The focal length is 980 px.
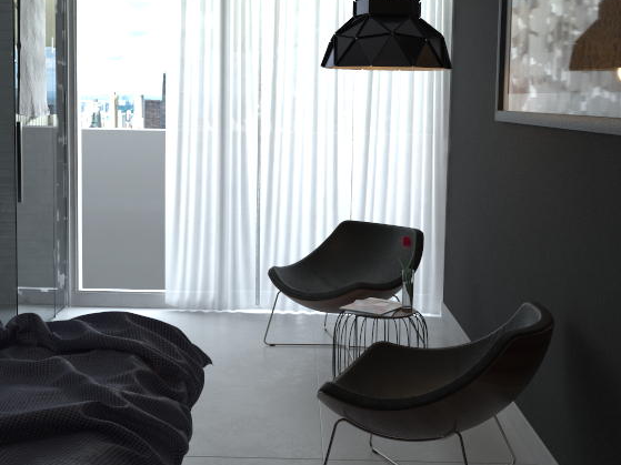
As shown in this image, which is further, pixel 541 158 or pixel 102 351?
pixel 541 158

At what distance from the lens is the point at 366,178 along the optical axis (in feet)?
20.9

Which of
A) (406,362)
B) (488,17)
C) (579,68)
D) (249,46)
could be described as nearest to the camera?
(579,68)

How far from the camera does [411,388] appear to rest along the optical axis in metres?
3.81

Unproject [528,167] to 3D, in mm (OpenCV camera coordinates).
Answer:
(929, -281, 4214)

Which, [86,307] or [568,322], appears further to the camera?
[86,307]

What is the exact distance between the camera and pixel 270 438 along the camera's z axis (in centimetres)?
414

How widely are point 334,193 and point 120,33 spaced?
1760mm

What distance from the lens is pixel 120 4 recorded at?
6.38m

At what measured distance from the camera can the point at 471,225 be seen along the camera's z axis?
5540mm

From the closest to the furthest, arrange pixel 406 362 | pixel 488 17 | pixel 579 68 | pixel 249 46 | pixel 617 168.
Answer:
pixel 617 168 < pixel 579 68 < pixel 406 362 < pixel 488 17 < pixel 249 46

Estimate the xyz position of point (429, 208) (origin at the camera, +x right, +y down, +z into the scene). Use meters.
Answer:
(0.77, -0.16, 6.42)

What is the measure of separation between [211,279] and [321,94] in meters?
1.42

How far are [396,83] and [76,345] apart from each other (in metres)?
3.64

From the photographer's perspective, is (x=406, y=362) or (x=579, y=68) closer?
(x=579, y=68)

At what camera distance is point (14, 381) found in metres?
3.08

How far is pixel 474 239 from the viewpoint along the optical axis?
214 inches

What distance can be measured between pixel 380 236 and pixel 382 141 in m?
0.82

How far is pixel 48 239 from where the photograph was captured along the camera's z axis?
602cm

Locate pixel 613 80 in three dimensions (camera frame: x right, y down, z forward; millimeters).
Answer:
(945, -475, 3077)

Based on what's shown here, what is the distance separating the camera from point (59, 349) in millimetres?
3314

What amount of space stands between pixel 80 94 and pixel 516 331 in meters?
4.11

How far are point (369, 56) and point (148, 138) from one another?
8.59 feet
